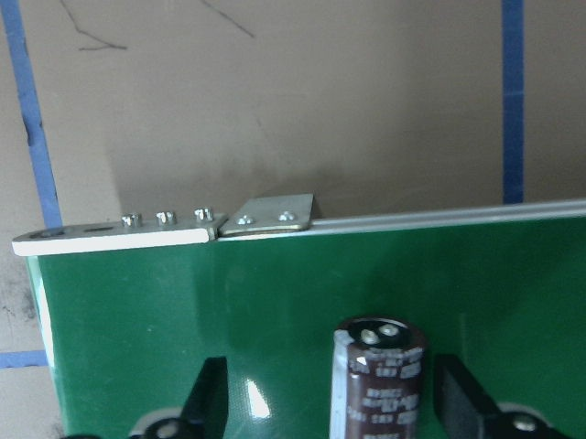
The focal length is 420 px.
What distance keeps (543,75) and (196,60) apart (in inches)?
6.60

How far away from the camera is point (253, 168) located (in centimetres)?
21.9

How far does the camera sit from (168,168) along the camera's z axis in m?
0.222

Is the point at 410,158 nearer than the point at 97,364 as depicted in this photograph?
No

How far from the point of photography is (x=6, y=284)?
0.797 feet

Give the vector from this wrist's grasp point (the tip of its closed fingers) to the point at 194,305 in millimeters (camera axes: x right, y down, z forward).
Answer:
(-51, -25, 3)

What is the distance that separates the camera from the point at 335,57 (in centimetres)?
20.5

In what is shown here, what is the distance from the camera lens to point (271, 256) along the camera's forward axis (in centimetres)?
15.7

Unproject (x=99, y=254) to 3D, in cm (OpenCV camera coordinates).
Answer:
(-7.5, 1.4, 16.1)

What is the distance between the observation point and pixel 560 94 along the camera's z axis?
202 mm

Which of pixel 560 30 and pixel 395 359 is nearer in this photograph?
pixel 395 359

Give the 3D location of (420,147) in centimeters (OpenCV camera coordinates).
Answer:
(6.2, -3.5, 21.1)

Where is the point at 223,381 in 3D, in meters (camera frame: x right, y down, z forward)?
(-0.025, 0.055, 0.143)

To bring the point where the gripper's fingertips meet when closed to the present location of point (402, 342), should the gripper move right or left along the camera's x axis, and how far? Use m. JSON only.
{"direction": "right", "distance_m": 0.023}

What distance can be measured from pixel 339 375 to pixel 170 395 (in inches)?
2.91

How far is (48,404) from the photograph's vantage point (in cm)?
25.8

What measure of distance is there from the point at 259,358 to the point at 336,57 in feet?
0.469

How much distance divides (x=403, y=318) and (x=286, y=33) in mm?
143

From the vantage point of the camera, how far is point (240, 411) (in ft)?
0.564

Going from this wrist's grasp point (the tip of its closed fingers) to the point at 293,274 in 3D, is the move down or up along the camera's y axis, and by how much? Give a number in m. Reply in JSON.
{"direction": "up", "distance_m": 0.038}

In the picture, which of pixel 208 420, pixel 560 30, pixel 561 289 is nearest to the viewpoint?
pixel 208 420

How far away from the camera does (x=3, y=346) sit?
251 mm

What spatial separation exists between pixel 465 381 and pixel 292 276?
0.067 metres

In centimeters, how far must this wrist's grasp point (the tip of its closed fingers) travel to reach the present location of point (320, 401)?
1.7

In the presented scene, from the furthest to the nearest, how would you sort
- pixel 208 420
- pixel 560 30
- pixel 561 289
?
pixel 560 30
pixel 561 289
pixel 208 420

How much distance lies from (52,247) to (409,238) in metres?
0.132

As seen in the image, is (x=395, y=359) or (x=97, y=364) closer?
(x=395, y=359)
